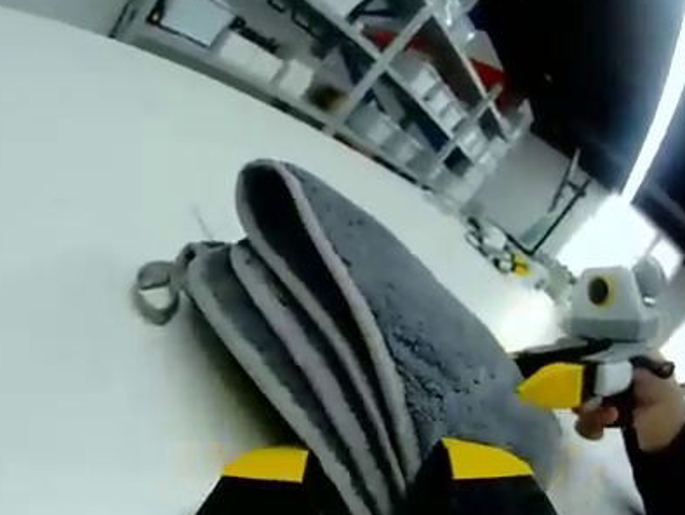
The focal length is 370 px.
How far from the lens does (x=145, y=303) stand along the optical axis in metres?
0.14

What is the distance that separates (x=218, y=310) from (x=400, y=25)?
339.8cm

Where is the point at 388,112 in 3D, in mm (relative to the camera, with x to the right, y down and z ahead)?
(466, -1543, 3679)

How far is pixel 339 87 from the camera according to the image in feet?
9.76

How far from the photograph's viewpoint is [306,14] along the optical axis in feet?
7.47

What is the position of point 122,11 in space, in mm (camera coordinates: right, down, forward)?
(-1322, -1464, 1521)

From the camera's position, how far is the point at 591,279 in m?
0.26

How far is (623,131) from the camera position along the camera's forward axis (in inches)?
129.08

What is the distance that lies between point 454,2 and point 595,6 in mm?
1134

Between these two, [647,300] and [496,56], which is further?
[496,56]

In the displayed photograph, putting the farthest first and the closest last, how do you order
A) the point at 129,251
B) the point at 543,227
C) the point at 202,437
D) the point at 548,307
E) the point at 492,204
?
the point at 492,204, the point at 543,227, the point at 548,307, the point at 129,251, the point at 202,437

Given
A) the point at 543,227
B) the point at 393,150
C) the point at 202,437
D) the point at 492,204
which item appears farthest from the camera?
the point at 492,204

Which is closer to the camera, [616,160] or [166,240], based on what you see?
[166,240]

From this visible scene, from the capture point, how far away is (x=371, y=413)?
10.3cm

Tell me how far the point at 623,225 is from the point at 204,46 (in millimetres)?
6045

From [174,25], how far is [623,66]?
349.6 cm

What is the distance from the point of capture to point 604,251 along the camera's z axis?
4.77 meters

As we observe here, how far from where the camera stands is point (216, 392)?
0.13 metres

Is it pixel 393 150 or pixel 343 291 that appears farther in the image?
pixel 393 150

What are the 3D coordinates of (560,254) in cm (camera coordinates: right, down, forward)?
(342.8, -8.5, 510.1)

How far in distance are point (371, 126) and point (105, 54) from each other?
269.9cm

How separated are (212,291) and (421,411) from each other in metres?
0.08

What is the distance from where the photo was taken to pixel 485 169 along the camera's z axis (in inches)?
187.53
